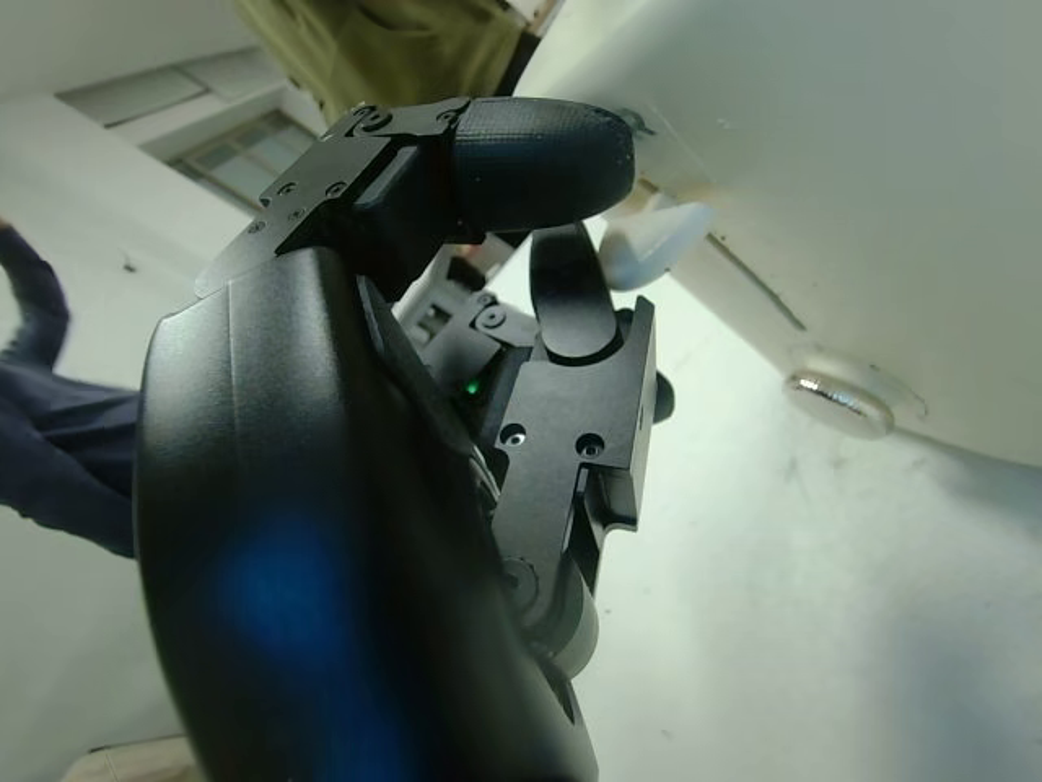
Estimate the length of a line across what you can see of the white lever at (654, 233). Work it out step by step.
True size: about 1.3 cm
Edges: (647, 211), (667, 271)
Size in pixels = sqrt((667 - 647)^2 + (271 - 211)^2) = 63 px
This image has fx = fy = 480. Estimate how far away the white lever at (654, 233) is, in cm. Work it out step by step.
Distance from the camera = focal length * true size / size in pixels = 480 * 1.3 / 63 = 9.9 cm
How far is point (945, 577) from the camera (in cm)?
13.7
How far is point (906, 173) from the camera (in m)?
0.076
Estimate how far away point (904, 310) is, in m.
0.102
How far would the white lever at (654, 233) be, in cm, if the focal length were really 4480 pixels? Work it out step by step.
Distance from the camera = focal length * true size / size in pixels = 4480 * 1.3 / 63 = 92.4 cm
